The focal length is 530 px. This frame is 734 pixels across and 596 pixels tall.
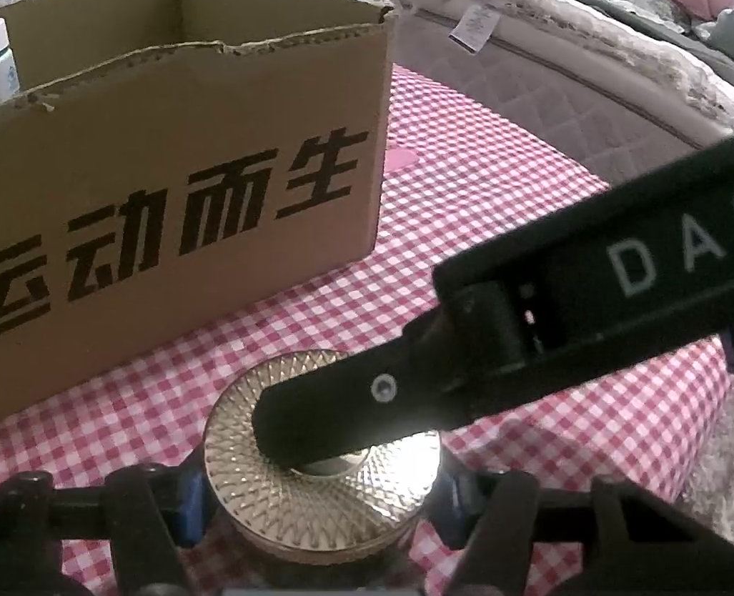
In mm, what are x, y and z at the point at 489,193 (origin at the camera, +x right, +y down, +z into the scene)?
(70, -59, 295)

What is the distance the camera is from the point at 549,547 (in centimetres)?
14.4

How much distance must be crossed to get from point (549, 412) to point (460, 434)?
0.120 feet

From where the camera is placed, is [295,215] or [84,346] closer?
[84,346]

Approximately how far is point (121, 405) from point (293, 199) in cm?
9.8

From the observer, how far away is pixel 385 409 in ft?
0.318

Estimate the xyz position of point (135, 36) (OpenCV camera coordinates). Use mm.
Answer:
(-148, -174, 298)

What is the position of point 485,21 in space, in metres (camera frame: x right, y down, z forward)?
(0.156, -0.349, 0.603)

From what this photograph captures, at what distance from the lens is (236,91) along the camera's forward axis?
14.9 centimetres

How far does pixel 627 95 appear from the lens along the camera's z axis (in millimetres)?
506

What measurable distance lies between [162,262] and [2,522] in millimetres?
113

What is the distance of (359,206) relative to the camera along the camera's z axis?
0.218 metres

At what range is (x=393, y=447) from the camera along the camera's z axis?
11.9 centimetres

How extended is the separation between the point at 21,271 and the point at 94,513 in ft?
0.291

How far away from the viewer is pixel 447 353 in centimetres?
8.3

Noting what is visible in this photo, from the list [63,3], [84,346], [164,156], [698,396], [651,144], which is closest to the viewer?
[164,156]

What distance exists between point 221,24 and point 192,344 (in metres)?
0.188

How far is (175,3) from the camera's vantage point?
300mm

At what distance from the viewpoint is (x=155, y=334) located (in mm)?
188

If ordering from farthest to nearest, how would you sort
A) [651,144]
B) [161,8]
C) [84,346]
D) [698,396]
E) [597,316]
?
[651,144] → [161,8] → [698,396] → [84,346] → [597,316]

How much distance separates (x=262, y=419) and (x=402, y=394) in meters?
0.038

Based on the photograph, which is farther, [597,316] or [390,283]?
[390,283]
